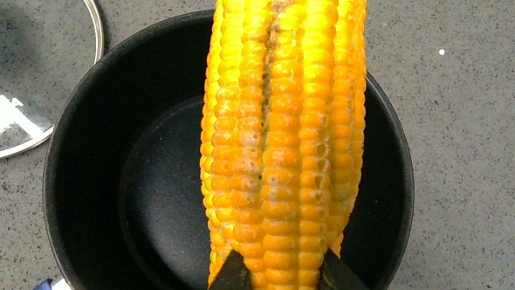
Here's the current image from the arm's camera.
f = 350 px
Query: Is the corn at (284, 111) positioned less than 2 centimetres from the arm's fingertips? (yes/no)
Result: no
